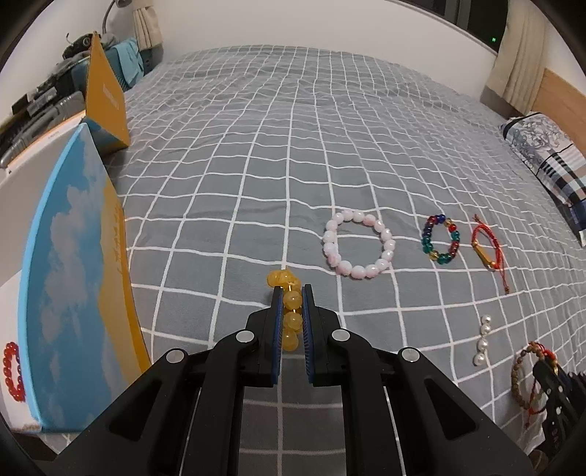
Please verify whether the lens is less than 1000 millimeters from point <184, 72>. Yes.
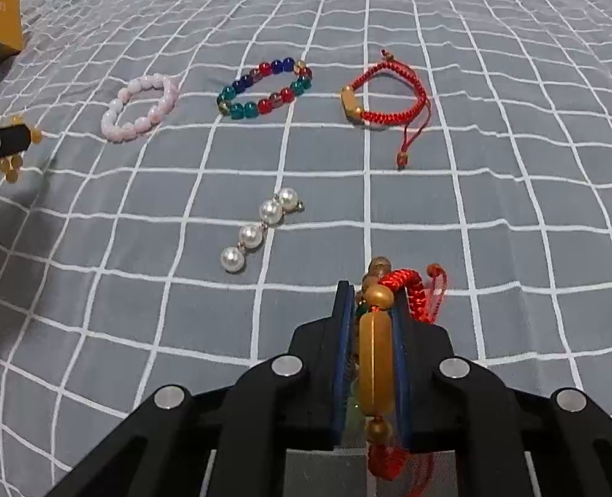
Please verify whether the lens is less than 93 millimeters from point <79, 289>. No.
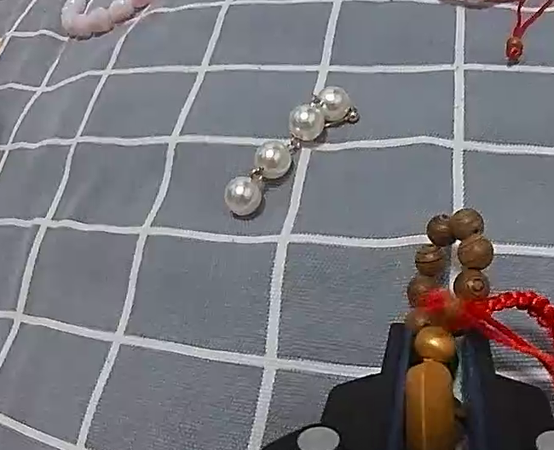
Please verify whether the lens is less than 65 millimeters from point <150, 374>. No.
